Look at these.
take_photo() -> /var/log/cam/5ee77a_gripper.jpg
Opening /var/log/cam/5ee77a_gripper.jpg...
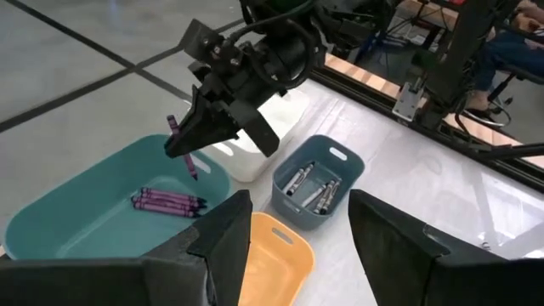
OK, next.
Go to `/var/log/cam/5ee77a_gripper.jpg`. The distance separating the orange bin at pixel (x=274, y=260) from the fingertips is twenty-nine centimetres.
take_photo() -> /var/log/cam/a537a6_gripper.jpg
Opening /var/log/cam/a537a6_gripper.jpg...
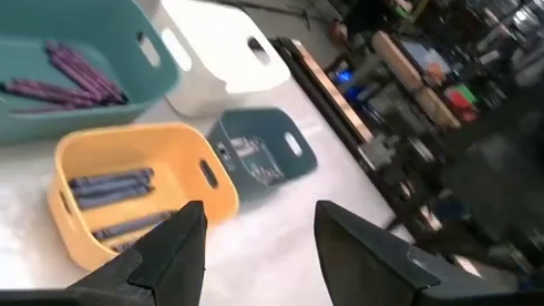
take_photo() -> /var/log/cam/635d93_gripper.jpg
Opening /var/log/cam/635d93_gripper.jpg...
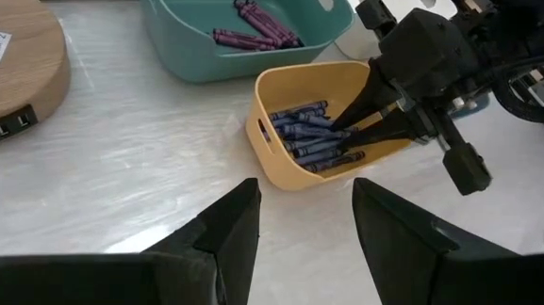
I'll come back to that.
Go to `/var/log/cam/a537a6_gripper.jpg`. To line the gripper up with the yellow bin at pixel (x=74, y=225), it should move twelve centimetres left and eight centimetres down.
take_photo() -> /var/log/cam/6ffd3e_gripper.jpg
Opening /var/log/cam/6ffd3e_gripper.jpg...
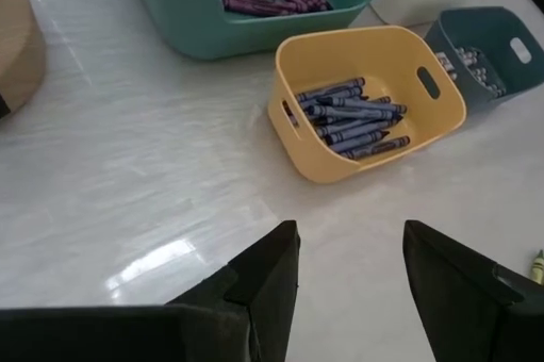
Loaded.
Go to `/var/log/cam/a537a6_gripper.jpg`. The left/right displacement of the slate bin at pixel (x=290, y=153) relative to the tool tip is eight centimetres right.
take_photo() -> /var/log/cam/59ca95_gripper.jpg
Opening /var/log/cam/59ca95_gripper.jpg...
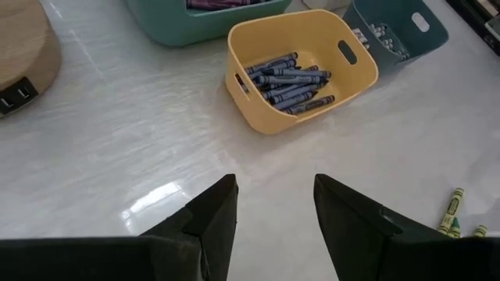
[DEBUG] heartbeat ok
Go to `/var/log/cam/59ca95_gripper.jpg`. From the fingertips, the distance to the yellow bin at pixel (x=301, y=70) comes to twenty-two centimetres.
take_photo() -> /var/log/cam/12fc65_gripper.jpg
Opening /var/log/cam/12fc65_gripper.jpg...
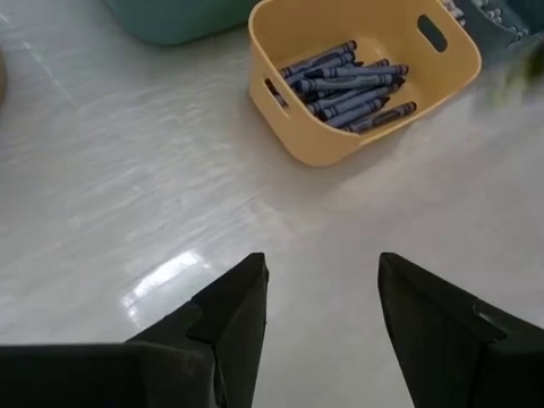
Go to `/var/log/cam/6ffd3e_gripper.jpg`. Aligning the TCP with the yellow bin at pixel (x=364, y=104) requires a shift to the right.
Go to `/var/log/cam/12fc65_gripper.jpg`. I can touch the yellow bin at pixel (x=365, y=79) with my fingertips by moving five centimetres right, five centimetres up and twenty centimetres forward.
